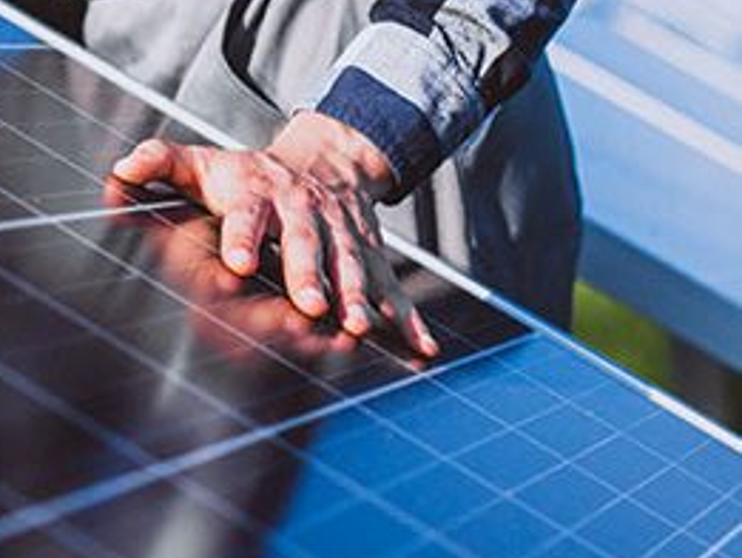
Question: How far away from the viewer does the gray trousers near (291, 55) sit (m)?
Answer: 1.98

Question: Of the two, the surface at (154, 451) and the shirt cuff near (402, 101), which is closest to the camera?
Answer: surface at (154, 451)

Question: What is the Euclidean distance between the shirt cuff near (402, 101) and the gray trousers near (291, 55) (m)?
Answer: 0.31

Question: Depth estimate for the surface at (35, 394), please. Measure in m.
Answer: 1.21

Question: Given the surface at (527, 123) and the surface at (336, 95), return the one closer to the camera.
Answer: surface at (336, 95)

